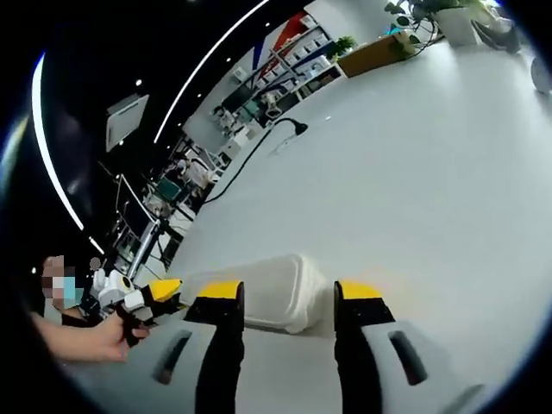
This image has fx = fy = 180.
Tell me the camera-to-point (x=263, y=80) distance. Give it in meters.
5.061 m.

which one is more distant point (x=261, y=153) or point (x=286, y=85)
Point (x=286, y=85).

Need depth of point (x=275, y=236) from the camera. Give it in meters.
0.225 m.

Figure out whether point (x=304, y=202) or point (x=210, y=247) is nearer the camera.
Point (x=304, y=202).

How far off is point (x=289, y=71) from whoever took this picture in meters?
4.578 m.

